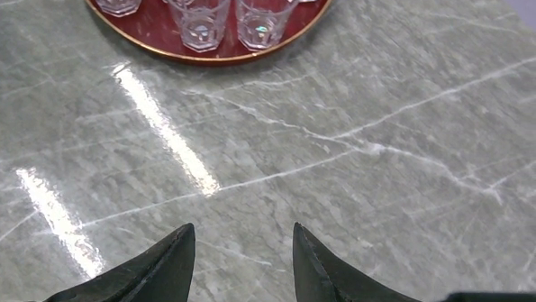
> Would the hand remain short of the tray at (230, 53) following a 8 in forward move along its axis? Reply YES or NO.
YES
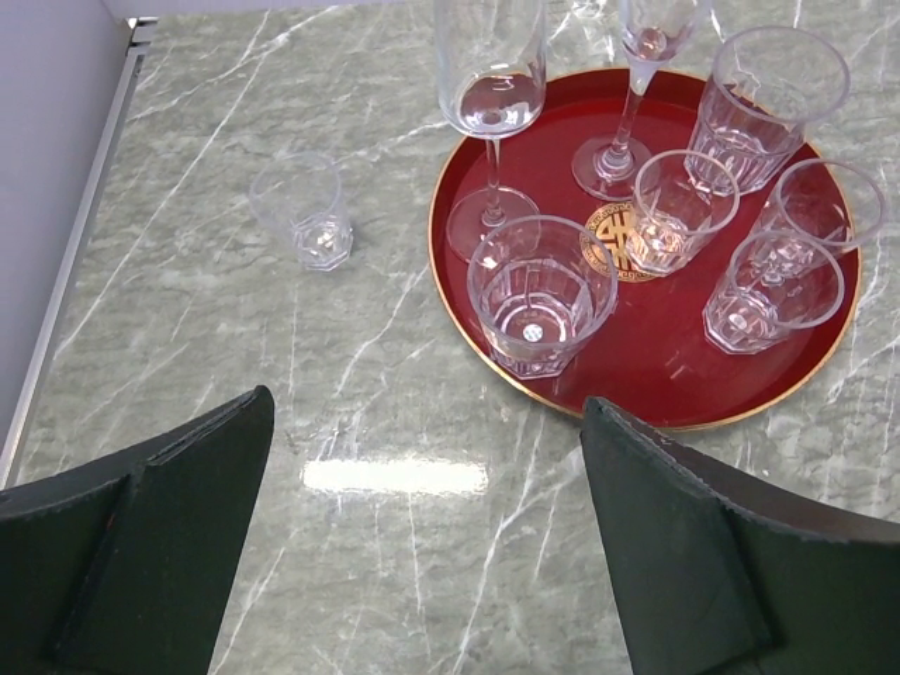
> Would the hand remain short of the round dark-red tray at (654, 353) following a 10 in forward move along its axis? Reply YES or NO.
NO
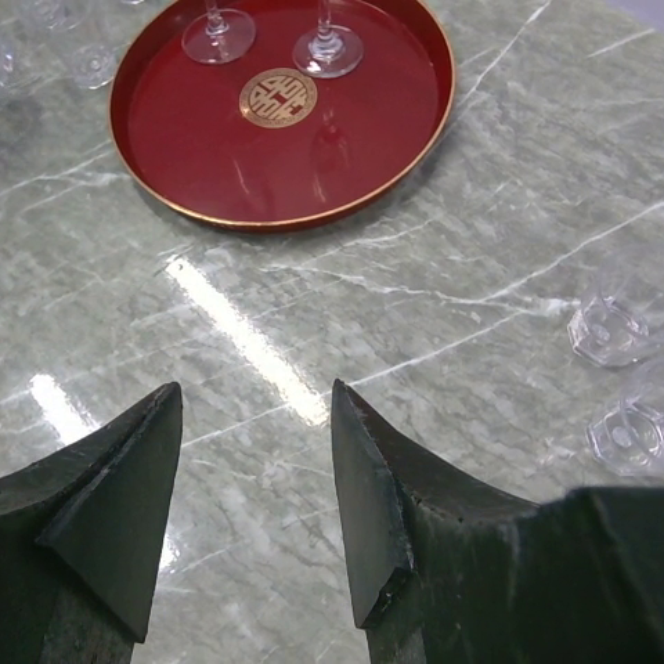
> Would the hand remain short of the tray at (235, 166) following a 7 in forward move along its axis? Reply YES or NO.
YES
